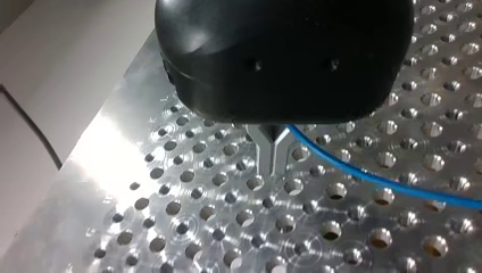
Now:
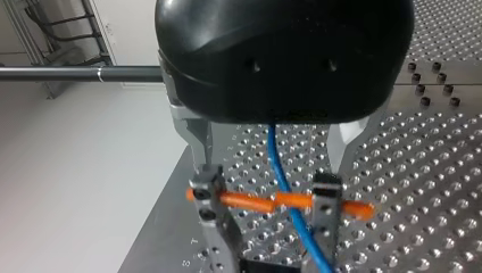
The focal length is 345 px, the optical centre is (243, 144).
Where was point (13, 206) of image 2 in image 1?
[91, 89]
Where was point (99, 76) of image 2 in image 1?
out of view
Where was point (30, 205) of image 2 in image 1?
[105, 87]
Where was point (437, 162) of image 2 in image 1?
out of view
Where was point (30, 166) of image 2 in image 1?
[99, 56]
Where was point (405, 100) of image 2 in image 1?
out of view
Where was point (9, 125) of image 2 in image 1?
[75, 24]
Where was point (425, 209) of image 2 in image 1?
out of view
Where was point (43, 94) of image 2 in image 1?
out of view
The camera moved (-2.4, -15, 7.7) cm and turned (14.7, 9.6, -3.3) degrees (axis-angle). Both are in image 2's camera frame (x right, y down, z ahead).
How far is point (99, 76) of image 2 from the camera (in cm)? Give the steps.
In image 1: out of view, so can't triangulate
Depth ≈ 63.6 cm
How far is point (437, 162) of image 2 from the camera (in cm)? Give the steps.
In image 1: out of view, so can't triangulate
Depth ≈ 31.4 cm
